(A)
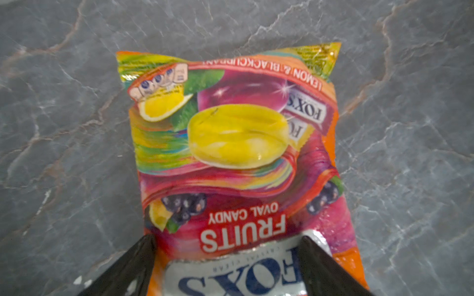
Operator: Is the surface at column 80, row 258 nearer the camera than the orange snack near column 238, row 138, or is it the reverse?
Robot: the orange snack near column 238, row 138
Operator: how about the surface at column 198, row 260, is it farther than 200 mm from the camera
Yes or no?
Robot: no
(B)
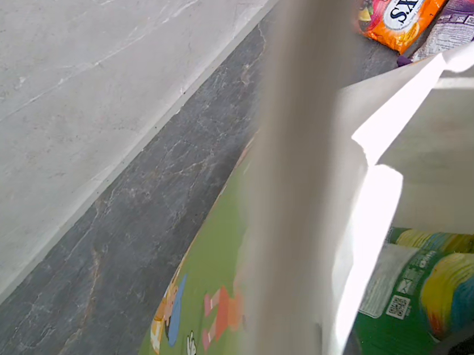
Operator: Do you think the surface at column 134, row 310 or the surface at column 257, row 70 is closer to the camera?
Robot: the surface at column 134, row 310
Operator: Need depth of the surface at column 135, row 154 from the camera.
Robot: about 544 mm
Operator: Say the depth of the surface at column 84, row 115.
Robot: about 504 mm
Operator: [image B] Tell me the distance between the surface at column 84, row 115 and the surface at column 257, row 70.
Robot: about 212 mm
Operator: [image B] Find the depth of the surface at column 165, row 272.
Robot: about 441 mm
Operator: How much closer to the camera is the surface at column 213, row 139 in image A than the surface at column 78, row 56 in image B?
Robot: 387 mm
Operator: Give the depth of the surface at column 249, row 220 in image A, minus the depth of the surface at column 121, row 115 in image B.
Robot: -446 mm
